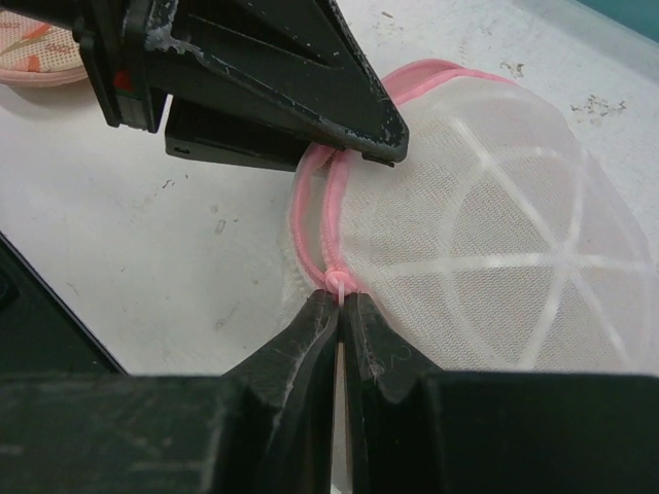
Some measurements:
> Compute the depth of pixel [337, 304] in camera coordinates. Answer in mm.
Roughly 135 millimetres.
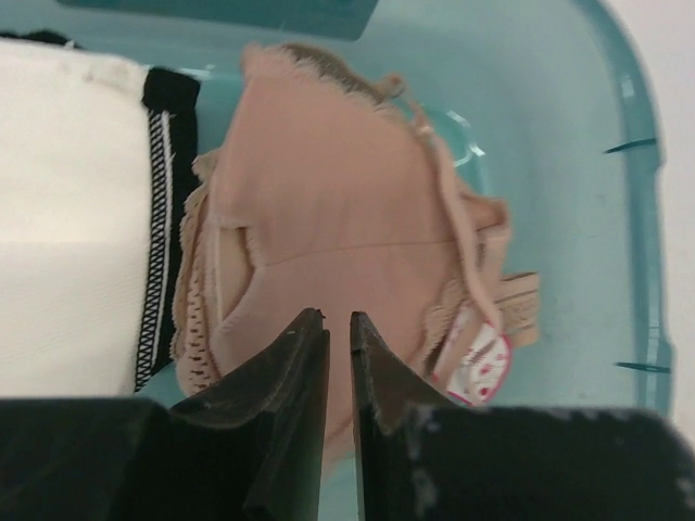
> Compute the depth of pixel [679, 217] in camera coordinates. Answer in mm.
Roughly 327 millimetres.
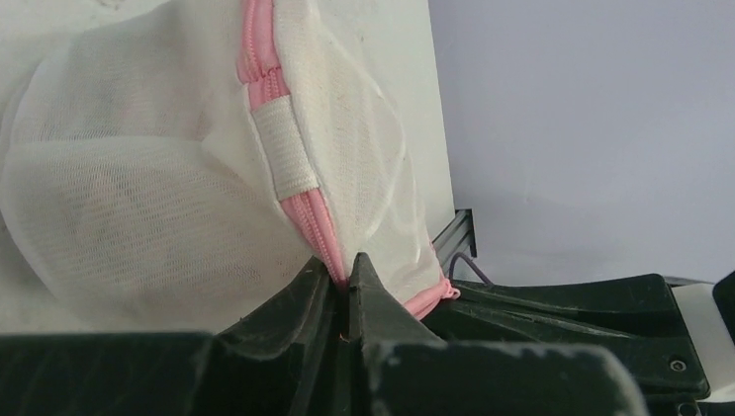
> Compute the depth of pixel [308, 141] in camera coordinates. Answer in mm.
Roughly 115 millimetres.
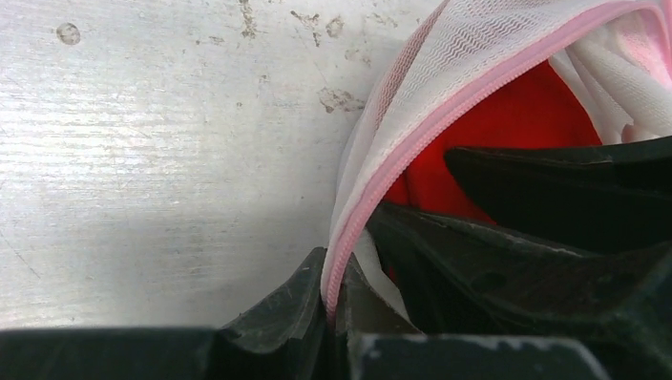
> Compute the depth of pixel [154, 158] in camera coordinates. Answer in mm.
Roughly 150 millimetres.
